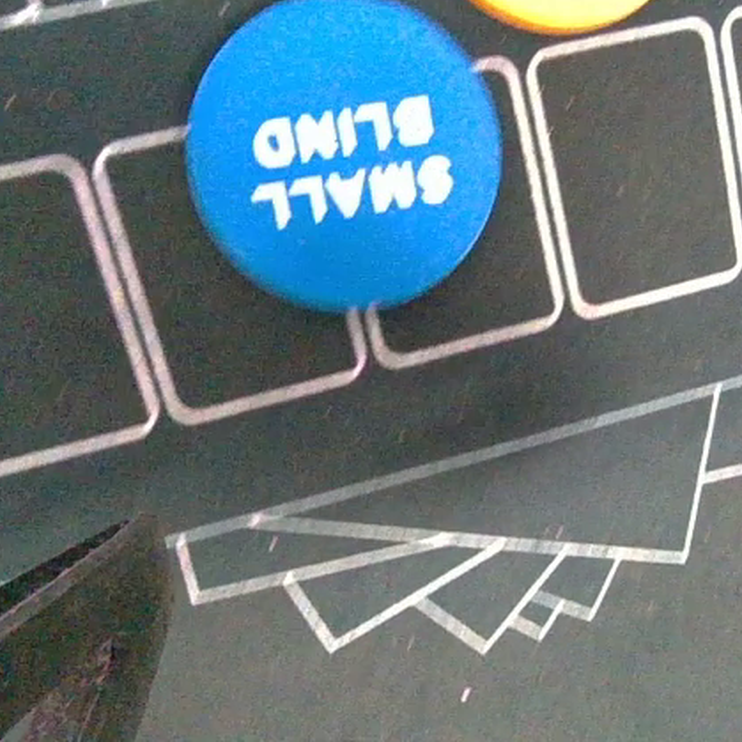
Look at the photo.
[request] How far in front of the tool tip does the blue disc sit along the gripper's pointing direction, ignoring sideways offset, in mm? Return JSON.
[reply] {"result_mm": 38}
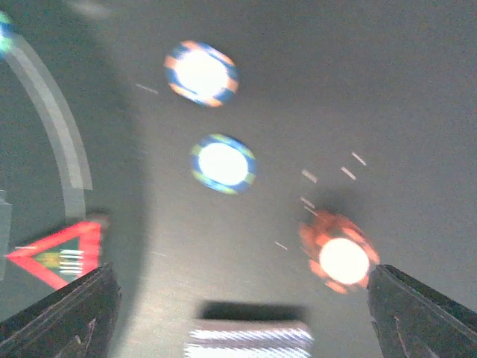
[request] How far in front of the tool tip does the blue disc at x=222, y=162 sit along the gripper's pointing direction, ignoring sideways offset, in mm? Return JSON.
[reply] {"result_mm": 129}
